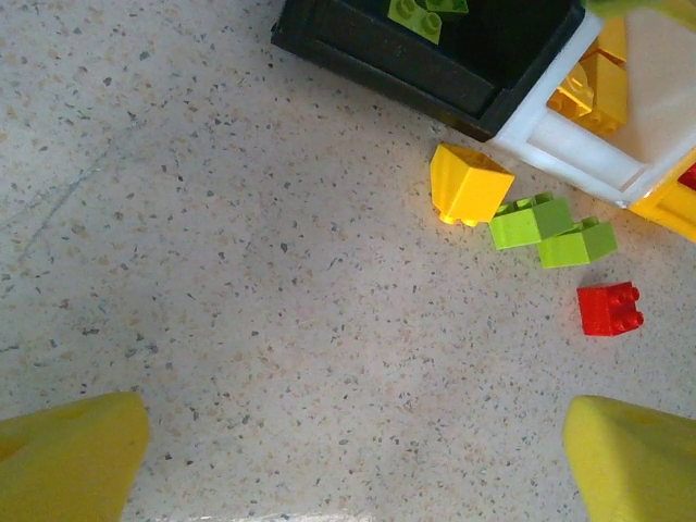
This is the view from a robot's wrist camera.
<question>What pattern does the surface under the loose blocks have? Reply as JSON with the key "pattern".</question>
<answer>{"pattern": "speckled"}</answer>
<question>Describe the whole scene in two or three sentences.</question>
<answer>A speckled, light-coloured surface is seen from above, with two yellow gripper fingers at the lower corners. Black, white and yellow bins stand at the upper right, holding toy bricks. A yellow block, green blocks and a red block lie on the surface near the bins.</answer>
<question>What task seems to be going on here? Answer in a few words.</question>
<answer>Sorting toy bricks into bins</answer>
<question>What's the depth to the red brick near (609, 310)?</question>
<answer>Looking through the camera, the red brick near (609, 310) is about 10.4 inches away.</answer>
